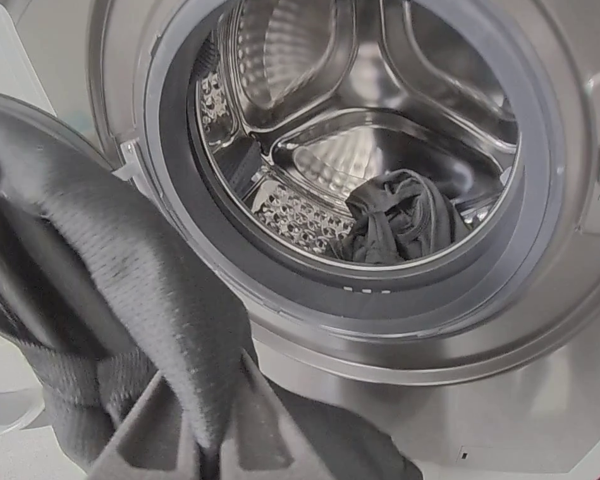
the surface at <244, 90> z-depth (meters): 0.531
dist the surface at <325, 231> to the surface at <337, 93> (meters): 0.212
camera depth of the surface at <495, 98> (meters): 0.408
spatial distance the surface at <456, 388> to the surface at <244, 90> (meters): 0.521
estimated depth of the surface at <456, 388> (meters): 0.313
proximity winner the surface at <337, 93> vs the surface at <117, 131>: surface at <117, 131>
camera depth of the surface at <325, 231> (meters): 0.535
